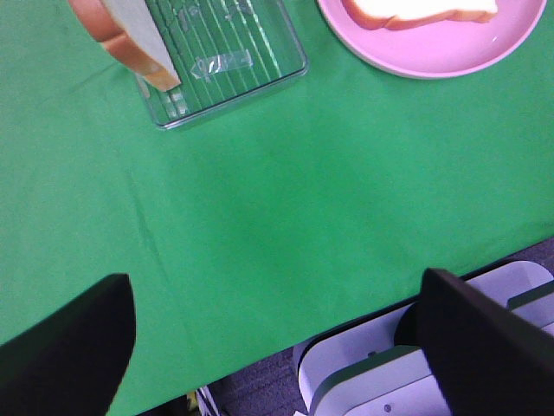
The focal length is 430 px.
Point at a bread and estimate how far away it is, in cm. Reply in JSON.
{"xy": [395, 15], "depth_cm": 37.2}
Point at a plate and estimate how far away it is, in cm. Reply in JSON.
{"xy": [443, 49], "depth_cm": 39.2}
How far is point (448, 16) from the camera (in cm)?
38.5
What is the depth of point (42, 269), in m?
0.372
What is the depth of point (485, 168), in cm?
39.3
